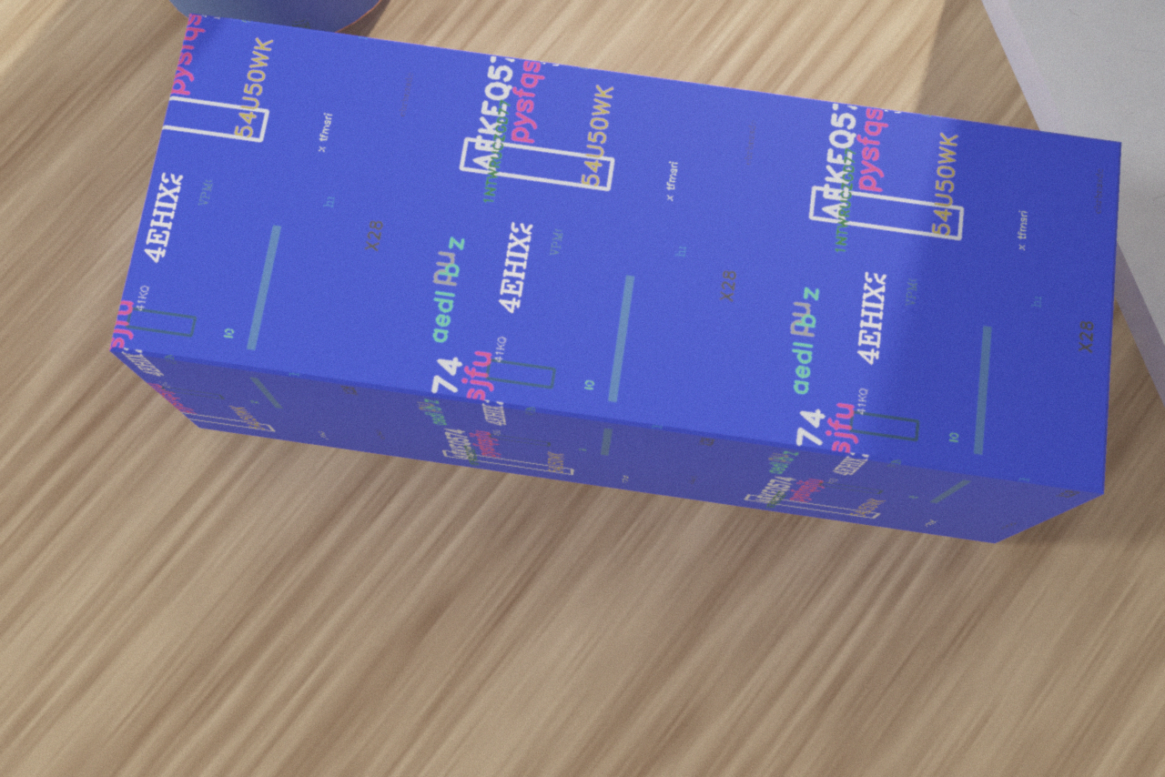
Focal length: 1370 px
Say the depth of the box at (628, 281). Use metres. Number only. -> 0.282
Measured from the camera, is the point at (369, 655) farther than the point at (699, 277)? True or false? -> true
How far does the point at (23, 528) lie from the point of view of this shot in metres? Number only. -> 0.341
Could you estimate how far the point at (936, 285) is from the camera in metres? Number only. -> 0.283
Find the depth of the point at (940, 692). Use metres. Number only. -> 0.334
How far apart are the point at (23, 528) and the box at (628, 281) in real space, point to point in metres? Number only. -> 0.169
